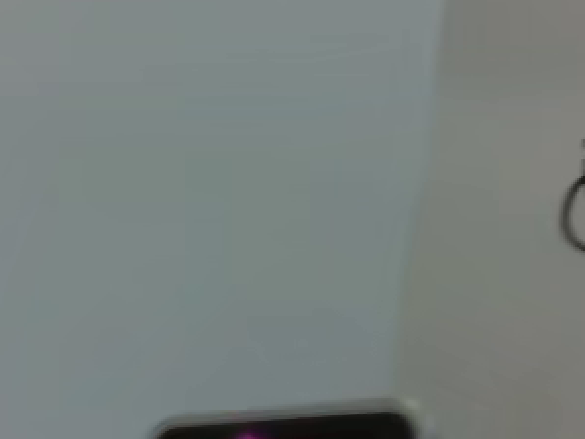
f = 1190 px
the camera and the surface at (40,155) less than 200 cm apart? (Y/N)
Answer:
Y
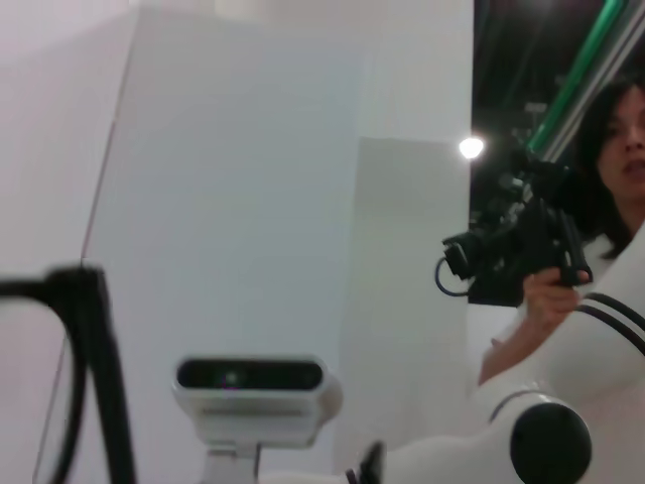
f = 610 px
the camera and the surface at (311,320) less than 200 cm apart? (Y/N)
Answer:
Y
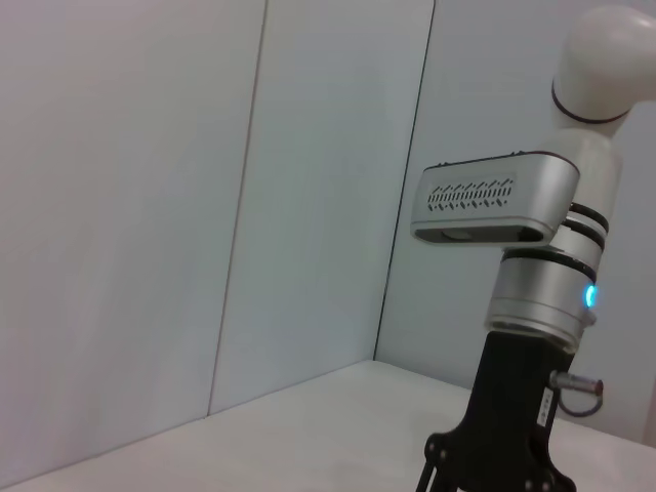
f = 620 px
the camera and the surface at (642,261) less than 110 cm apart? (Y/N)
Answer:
Y
